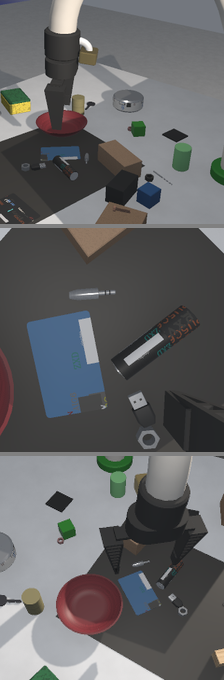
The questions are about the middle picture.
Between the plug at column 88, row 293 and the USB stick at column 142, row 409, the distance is 10.5 cm.
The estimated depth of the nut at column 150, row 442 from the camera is 23.7 cm.
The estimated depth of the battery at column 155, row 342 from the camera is 20.7 cm.
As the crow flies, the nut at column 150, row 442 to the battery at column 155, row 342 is 9.1 cm.
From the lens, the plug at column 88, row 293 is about 20.7 cm away.
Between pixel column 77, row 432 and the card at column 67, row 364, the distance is 6.2 cm.
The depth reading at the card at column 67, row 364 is 22.2 cm.
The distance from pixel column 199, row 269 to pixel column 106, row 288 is 7.5 cm.
